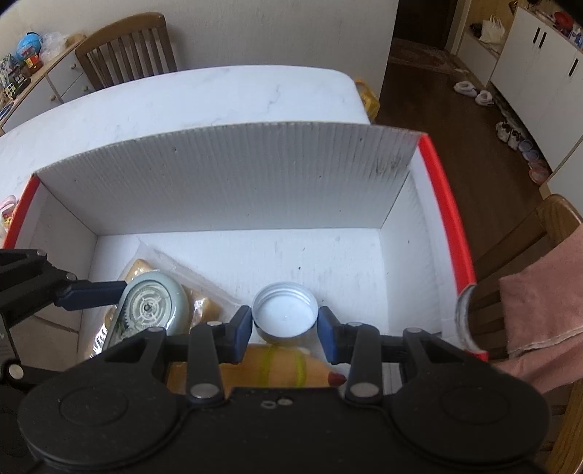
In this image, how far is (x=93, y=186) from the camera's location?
16.2 cm

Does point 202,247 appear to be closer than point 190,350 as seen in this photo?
No

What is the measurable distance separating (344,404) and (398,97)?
189.1 cm

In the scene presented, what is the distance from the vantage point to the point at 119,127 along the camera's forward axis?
0.307 m

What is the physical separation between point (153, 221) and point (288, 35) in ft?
3.310

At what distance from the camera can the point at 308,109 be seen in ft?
0.965

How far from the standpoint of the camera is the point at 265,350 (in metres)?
0.146

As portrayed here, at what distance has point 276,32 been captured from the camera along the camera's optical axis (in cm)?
79.5

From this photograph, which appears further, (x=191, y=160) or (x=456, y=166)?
(x=456, y=166)

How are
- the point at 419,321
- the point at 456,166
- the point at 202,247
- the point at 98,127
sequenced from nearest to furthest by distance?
the point at 419,321, the point at 202,247, the point at 98,127, the point at 456,166

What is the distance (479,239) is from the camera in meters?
1.017

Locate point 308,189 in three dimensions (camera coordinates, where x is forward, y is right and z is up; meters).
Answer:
(0.178, 0.015, 0.040)

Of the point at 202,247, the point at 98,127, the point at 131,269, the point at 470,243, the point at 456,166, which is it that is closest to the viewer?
the point at 131,269

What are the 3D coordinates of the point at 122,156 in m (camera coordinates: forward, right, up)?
(0.142, -0.103, 0.059)

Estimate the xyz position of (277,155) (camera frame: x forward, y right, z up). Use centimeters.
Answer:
(15.0, -0.5, 5.4)

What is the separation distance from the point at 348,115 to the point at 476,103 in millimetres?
2100

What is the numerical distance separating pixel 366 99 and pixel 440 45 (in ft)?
6.626

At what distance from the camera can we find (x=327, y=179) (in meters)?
0.168

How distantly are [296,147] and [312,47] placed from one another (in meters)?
1.035

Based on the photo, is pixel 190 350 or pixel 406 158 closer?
pixel 190 350

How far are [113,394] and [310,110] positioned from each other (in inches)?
12.78

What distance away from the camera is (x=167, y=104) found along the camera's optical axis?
0.318 meters

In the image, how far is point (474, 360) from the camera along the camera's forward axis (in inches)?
2.41
